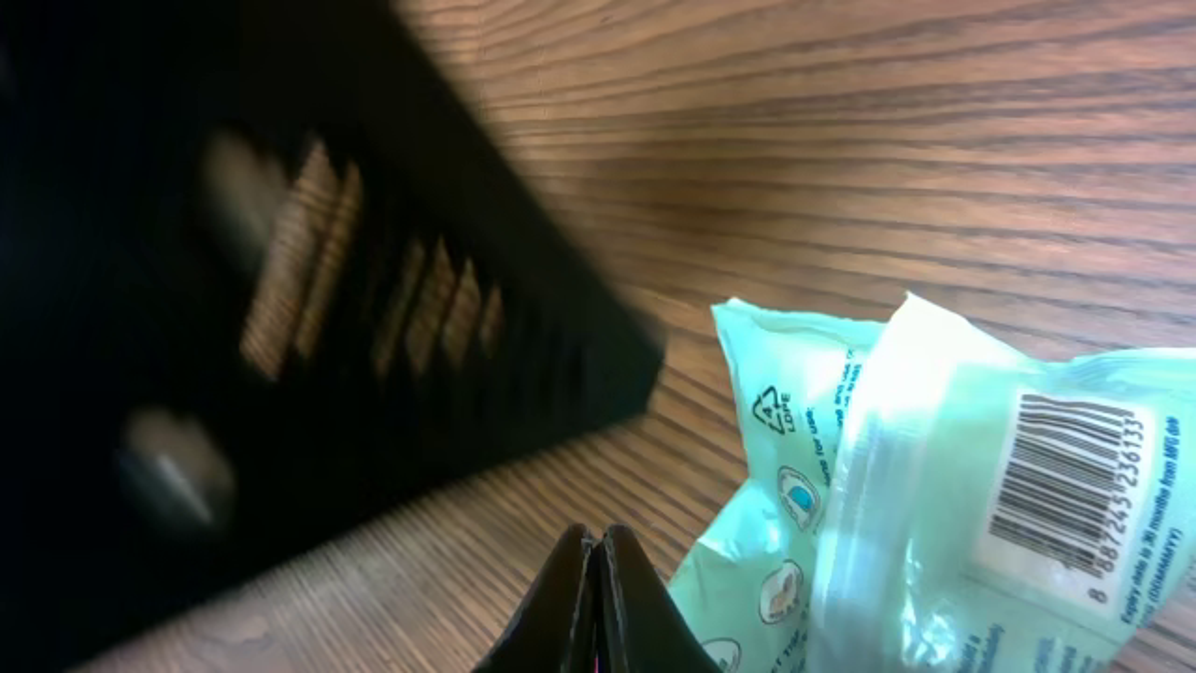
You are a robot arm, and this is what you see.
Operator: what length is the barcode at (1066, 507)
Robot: 26 millimetres
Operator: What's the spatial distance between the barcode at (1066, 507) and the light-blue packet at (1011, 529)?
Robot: 7 millimetres
